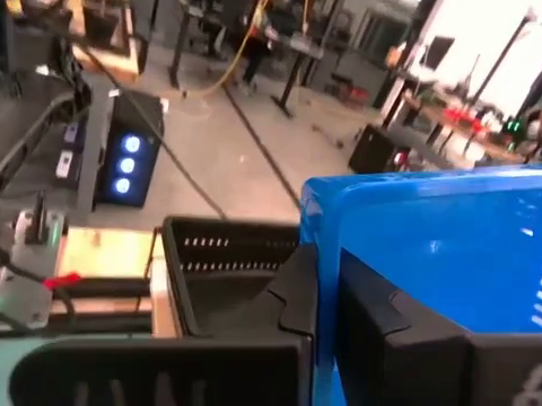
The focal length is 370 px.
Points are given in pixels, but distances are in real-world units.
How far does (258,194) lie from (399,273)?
8.070 feet

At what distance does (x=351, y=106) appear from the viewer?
484.0 cm

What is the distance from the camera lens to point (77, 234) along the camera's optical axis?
1.742 feet

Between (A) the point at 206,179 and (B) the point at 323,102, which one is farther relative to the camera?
(B) the point at 323,102

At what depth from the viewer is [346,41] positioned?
14.198 ft

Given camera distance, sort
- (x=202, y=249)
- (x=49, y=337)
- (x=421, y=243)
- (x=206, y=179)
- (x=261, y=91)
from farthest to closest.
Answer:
1. (x=261, y=91)
2. (x=206, y=179)
3. (x=49, y=337)
4. (x=202, y=249)
5. (x=421, y=243)

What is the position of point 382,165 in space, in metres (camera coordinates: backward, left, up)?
(-3.310, -1.017, 0.345)

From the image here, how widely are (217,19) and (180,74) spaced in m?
0.727

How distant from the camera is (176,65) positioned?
4.168m

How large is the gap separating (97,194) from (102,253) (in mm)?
1494

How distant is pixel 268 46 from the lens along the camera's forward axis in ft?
14.011

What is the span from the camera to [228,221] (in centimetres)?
31.4

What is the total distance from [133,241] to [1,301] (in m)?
0.180

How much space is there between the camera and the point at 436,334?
56 mm

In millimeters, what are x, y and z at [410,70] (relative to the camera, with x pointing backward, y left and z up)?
(-3752, -1458, 1385)

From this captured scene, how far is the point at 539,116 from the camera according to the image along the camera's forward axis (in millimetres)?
3051

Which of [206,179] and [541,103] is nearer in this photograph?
[206,179]
